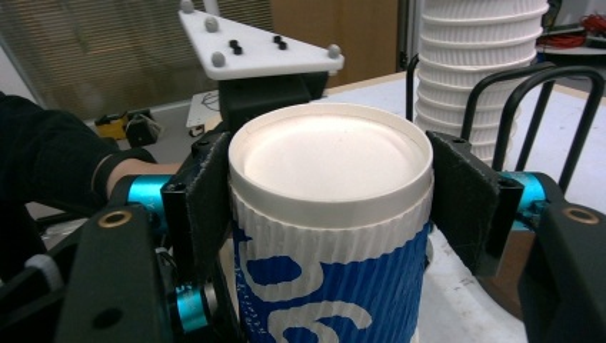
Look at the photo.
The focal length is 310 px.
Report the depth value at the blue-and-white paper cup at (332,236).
The picture puts the blue-and-white paper cup at (332,236) at a depth of 7 cm.
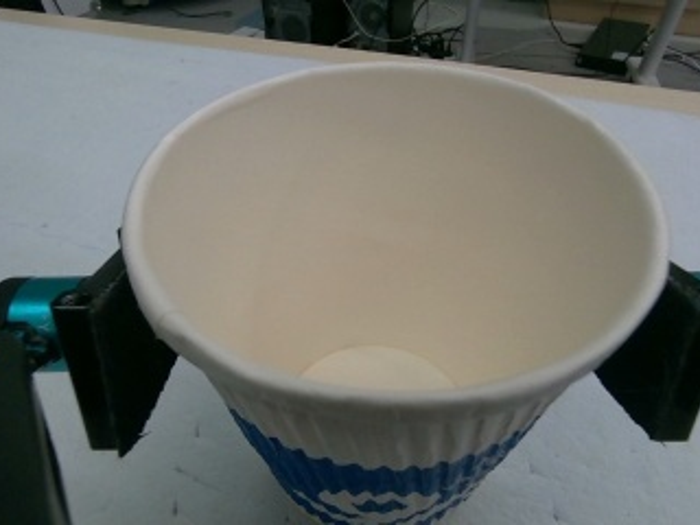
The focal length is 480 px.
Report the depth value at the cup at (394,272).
The picture puts the cup at (394,272) at a depth of 12 cm.
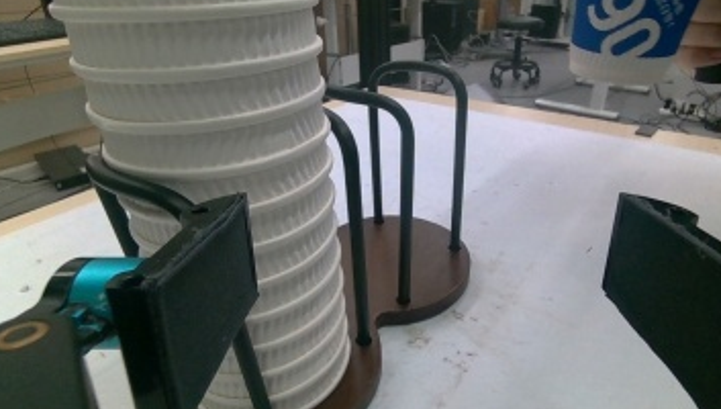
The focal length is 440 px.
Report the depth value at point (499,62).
The picture puts point (499,62) at a depth of 326 cm.
